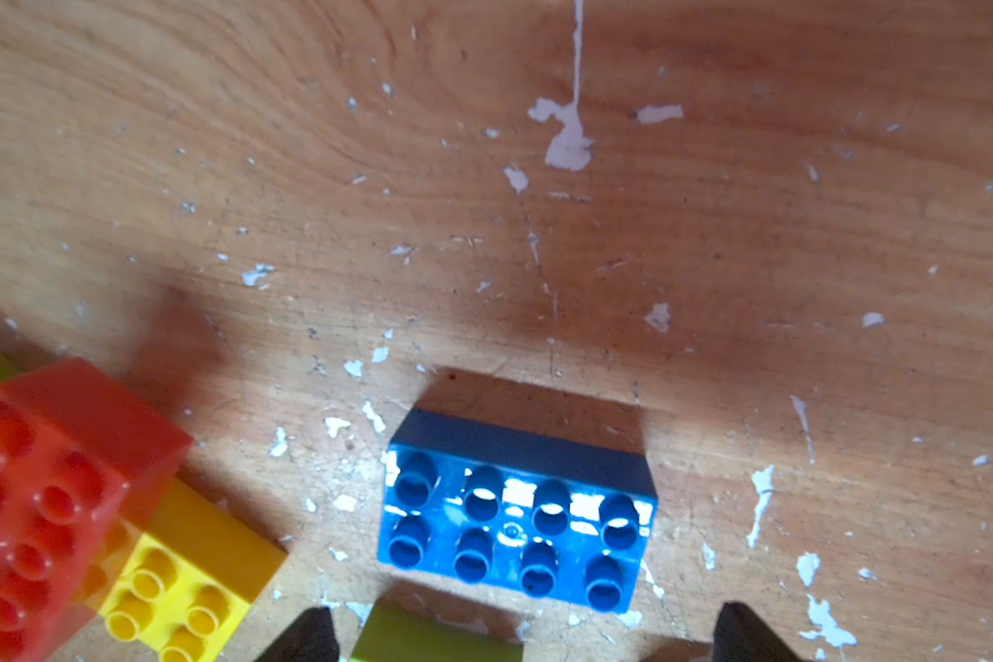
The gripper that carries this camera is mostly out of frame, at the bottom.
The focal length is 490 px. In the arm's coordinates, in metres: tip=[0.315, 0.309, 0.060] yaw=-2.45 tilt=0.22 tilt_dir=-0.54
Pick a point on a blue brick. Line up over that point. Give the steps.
Blue brick: at (518, 525)
Going straight down, the gripper lands at: (539, 557)
Error right in the picture: about -0.005 m
Error up in the picture: about 0.007 m
Picture right, in the arm's axes = (cos(yaw), sin(yaw)) = (cos(-2.45), sin(-2.45)) = (-0.770, -0.638)
Picture up, in the arm's axes = (-sin(yaw), cos(yaw)) = (0.638, -0.770)
Move = error right * picture right + error up * picture up = -0.005 * (-0.770, -0.638) + 0.007 * (0.638, -0.770) = (0.008, -0.002) m
Target = tip + move = (0.315, 0.309) + (0.008, -0.002) = (0.323, 0.307) m
Distance to move = sqrt(0.008^2 + (-0.002)^2) = 0.008 m
Lined up already (within 0.02 m)? 0.008 < 0.02, so yes
